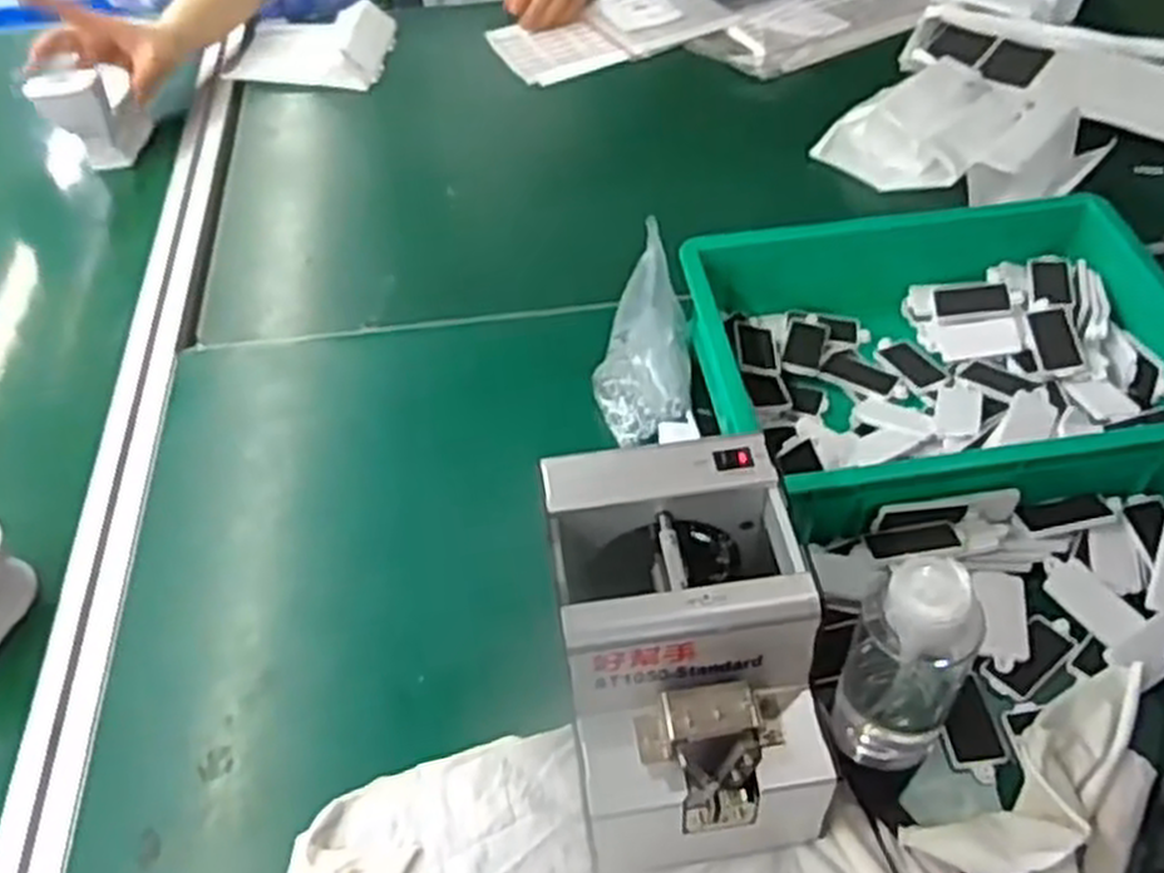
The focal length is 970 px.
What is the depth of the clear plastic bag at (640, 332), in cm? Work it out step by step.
Endpoints: (646, 219), (675, 440)
True size ≈ 16.8 cm
Apparent size = sqrt((675 - 646)^2 + (440 - 219)^2) = 223 px
Depth = focal length * true size / apparent size = 970 * 16.8 / 223 = 73.1 cm
